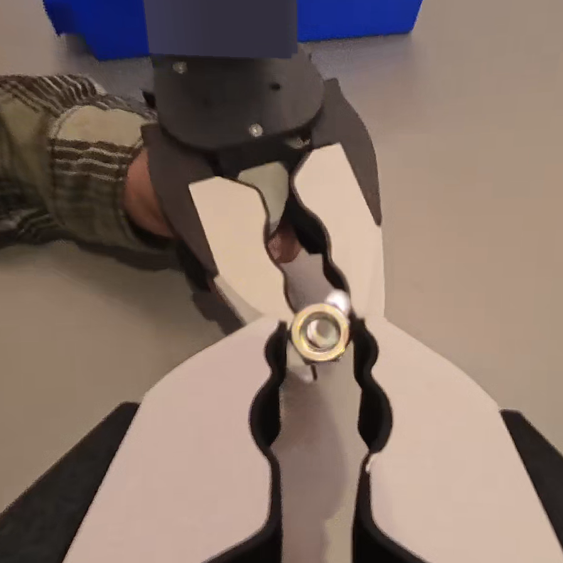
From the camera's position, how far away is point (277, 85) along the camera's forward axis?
232 mm

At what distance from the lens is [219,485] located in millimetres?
74

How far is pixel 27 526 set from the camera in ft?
0.23

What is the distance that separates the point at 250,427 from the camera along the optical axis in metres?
0.09

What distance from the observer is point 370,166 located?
224 millimetres

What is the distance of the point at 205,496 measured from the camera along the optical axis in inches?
2.86

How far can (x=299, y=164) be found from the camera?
22.3cm

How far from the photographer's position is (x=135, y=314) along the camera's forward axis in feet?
1.11
